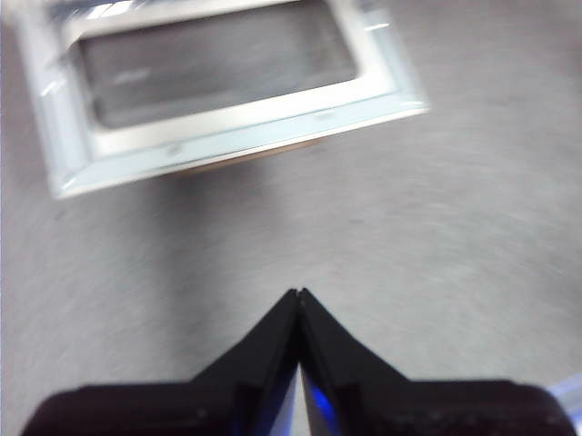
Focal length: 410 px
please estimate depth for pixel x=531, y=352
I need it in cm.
Pixel x=531, y=352 sits about 35.4 cm away.
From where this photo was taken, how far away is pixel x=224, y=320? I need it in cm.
Its depth is about 32.7 cm.
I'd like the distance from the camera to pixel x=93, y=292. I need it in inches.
Roughly 12.6 in from the viewpoint.
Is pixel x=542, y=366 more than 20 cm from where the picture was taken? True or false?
true
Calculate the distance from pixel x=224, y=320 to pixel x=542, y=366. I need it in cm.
My estimate is 27.1 cm.
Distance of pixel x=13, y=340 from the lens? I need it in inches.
It's 12.0 in away.
